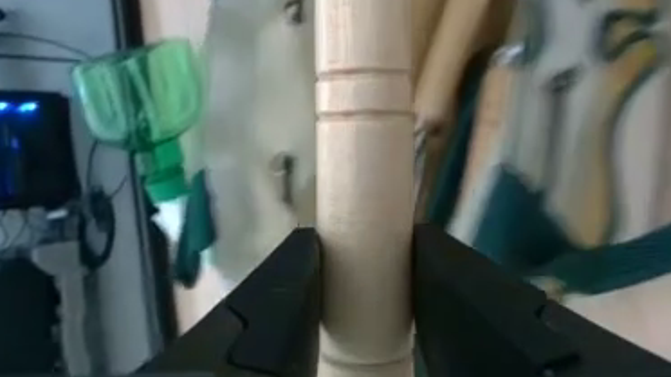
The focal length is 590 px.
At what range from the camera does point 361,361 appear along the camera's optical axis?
10.1cm

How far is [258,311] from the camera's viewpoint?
0.238 ft

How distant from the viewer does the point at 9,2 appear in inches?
107.72

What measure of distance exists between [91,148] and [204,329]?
2.406 m

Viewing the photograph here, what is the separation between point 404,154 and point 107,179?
226.7 centimetres

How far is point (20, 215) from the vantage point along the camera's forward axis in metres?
2.363

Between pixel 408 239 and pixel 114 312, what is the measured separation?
2.316m

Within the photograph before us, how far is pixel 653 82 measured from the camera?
24.1 cm

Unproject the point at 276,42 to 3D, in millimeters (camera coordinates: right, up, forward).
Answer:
(-21, 53, 209)

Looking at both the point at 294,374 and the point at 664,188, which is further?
the point at 664,188

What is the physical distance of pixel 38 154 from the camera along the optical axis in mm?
2317

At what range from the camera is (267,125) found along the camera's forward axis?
0.216 m

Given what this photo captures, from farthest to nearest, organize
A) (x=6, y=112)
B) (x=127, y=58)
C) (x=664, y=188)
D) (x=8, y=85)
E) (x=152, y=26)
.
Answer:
(x=8, y=85)
(x=6, y=112)
(x=152, y=26)
(x=127, y=58)
(x=664, y=188)

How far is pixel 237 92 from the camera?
8.26 inches

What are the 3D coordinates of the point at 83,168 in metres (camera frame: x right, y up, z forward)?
(-1.024, 0.081, 2.319)

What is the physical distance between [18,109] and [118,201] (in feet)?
2.032

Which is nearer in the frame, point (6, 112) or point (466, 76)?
point (466, 76)

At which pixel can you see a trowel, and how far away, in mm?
(365, 123), 98 mm
